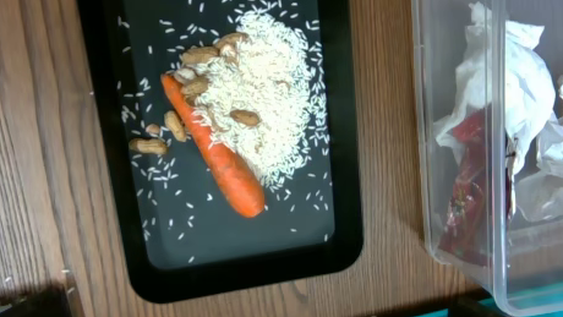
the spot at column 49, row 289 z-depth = 311mm
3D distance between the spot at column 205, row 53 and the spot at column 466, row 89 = 205mm
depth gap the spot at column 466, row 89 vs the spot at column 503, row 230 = 48mm
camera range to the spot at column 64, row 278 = 312mm
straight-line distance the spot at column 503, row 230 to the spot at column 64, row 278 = 333mm
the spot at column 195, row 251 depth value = 333mm
